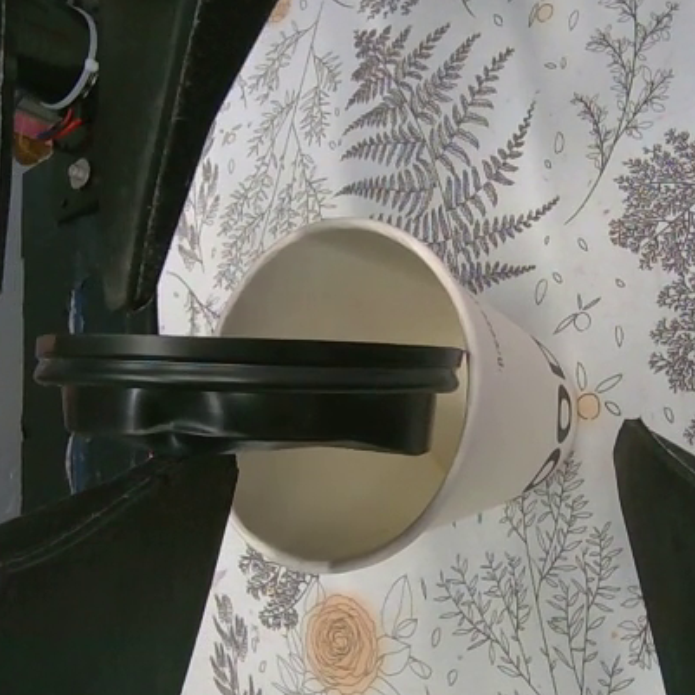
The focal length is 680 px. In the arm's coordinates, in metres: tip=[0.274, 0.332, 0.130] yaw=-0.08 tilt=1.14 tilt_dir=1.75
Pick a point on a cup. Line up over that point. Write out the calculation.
Cup: at (330, 276)
Spot straight below the gripper: (425, 441)
Error right in the image ~ -0.041 m
Error up in the image ~ 0.049 m
Image right, in the arm's axes = (cos(yaw), sin(yaw)) = (cos(-0.08), sin(-0.08)) = (0.997, -0.080)
Image up, in the arm's axes = (-sin(yaw), cos(yaw)) = (0.080, 0.997)
Move = error right * image right + error up * image up = -0.041 * (0.997, -0.080) + 0.049 * (0.080, 0.997) = (-0.037, 0.052) m
New position = tip + move = (0.274, 0.332) + (-0.037, 0.052) = (0.237, 0.384) m
Distance to move = sqrt((-0.037)**2 + 0.052**2) = 0.064 m
Lined up before moving (within 0.02 m)? 0.064 >= 0.02, so no
